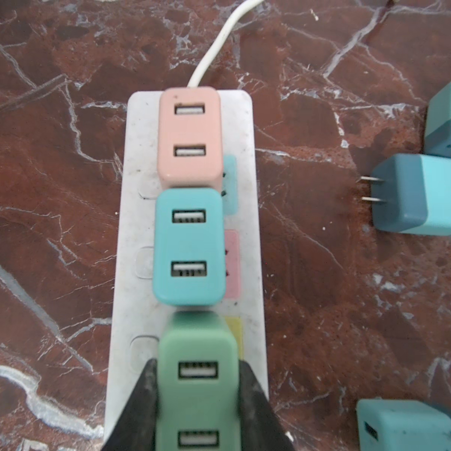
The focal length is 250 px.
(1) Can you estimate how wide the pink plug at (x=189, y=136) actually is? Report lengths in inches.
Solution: My estimate is 1.0 in.
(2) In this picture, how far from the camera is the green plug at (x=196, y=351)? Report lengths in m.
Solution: It's about 0.078 m away.
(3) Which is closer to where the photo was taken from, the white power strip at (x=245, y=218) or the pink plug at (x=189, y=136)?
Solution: The pink plug.
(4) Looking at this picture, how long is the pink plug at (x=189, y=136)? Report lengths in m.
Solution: About 0.041 m, I think.
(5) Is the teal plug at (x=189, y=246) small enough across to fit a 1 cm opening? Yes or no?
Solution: No.
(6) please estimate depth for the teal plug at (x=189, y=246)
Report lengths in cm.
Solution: Looks like 9.0 cm.
